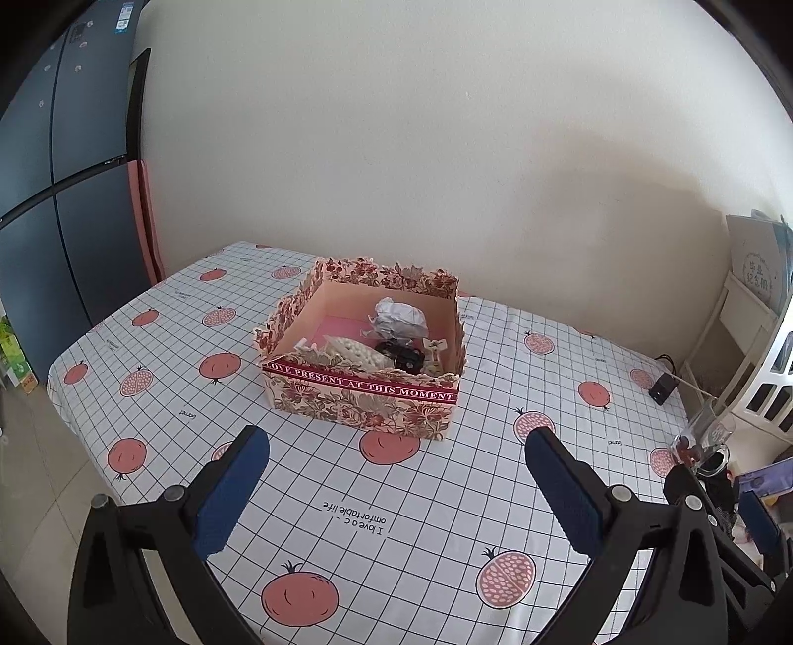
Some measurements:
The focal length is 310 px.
<question>What depth does the camera see the crumpled silver wad at in mm? No need to be exact.</question>
<answer>449</answer>
<question>What depth does the camera see the pomegranate tablecloth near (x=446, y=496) at in mm? No need to be exact.</question>
<answer>307</answer>
<question>What depth does the camera see the floral cardboard box at in mm? No need to be exact.</question>
<answer>333</answer>
<question>What's the actual width across the crumpled silver wad in mm? No need to be exact.</question>
<answer>57</answer>
<question>Sanity check: how long is the crumpled silver wad really in mm? No need to be exact.</question>
<answer>85</answer>
<question>If you stretched a string from the pomegranate tablecloth straight to the crumpled silver wad near (x=401, y=317), how long would it be in mm? No need to be exact.</question>
<answer>256</answer>
